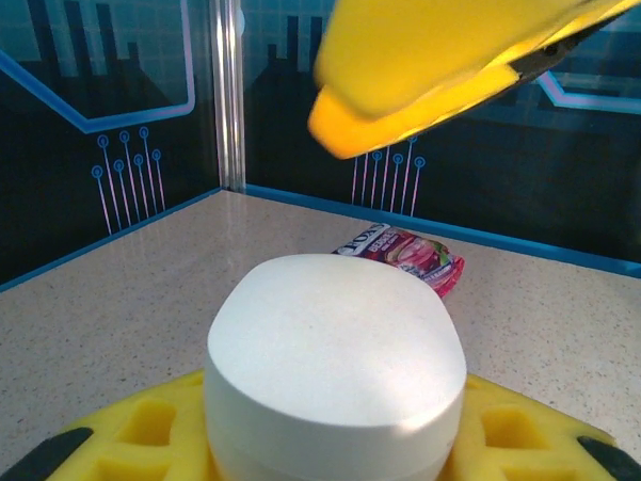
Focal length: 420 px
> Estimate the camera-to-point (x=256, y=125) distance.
787 millimeters
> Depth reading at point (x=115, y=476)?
57 millimeters
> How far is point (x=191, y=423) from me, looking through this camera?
64 millimeters
